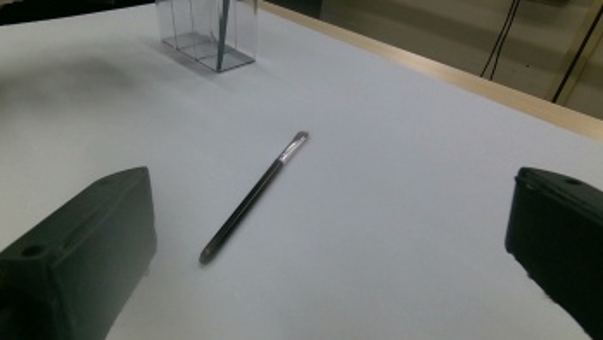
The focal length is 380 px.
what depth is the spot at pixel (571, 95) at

The camera is 51.5 in from the spot at pixel (571, 95).

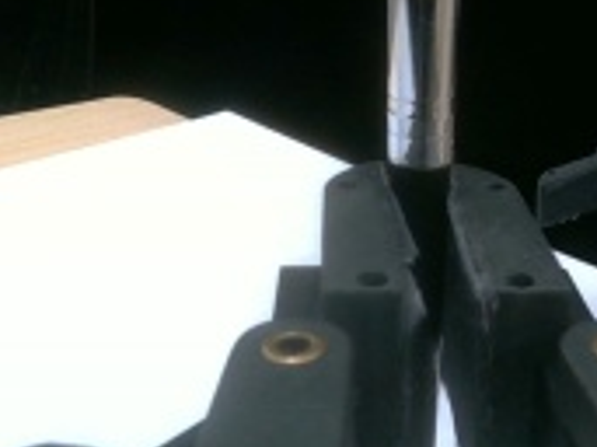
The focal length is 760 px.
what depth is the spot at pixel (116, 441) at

The camera is 11.1 in from the spot at pixel (116, 441).

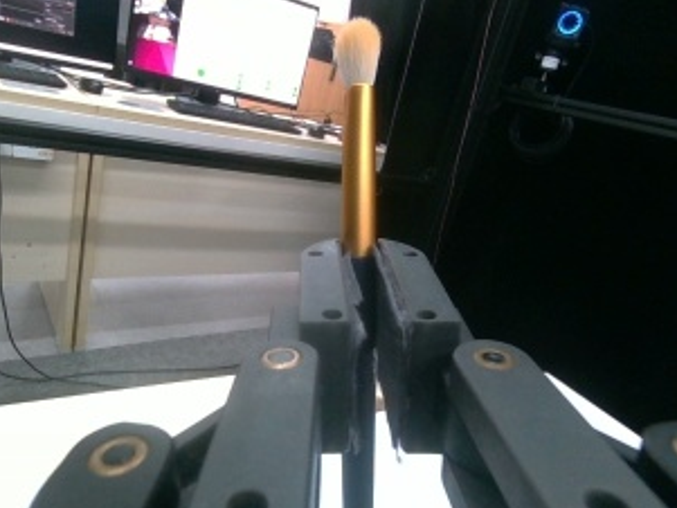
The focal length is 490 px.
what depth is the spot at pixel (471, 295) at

The camera is 61.5 in from the spot at pixel (471, 295).

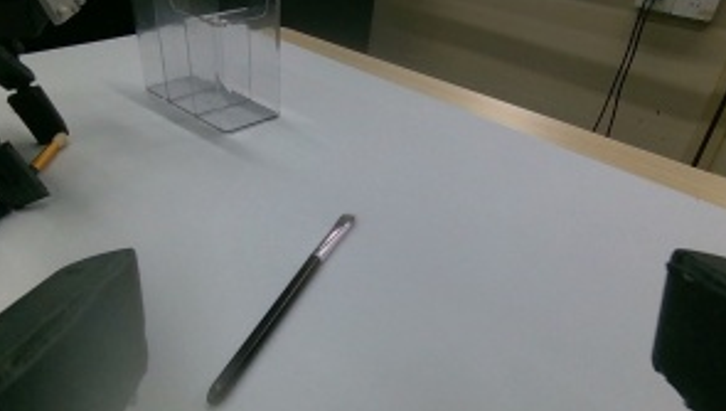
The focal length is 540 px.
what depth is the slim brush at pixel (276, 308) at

The camera is 10.1 in from the slim brush at pixel (276, 308).

